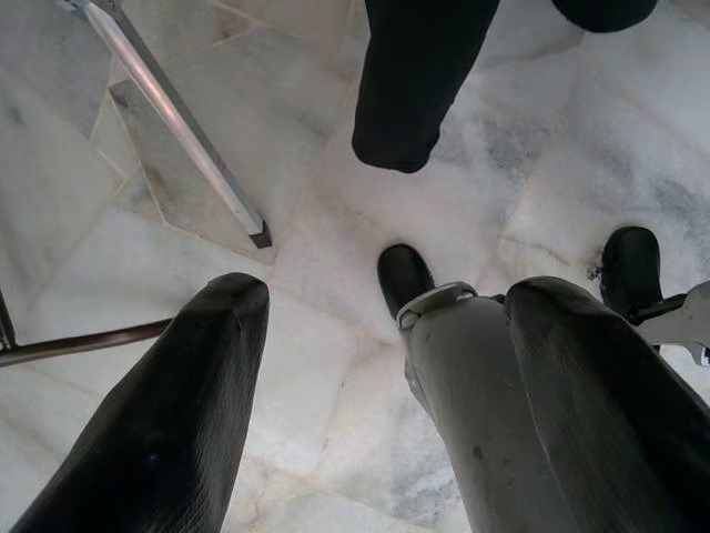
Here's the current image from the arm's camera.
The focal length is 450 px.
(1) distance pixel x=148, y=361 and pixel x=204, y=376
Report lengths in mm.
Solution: 10 mm
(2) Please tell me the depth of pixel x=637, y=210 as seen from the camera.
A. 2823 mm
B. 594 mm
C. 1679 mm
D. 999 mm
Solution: B. 594 mm
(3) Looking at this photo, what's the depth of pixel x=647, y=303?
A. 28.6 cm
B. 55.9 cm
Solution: B. 55.9 cm
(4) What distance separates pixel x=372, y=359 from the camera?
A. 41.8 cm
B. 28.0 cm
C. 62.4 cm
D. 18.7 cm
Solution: C. 62.4 cm
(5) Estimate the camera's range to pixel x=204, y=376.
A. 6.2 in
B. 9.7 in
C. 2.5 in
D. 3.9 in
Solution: C. 2.5 in
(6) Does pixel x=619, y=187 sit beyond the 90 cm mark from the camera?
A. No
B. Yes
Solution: A. No
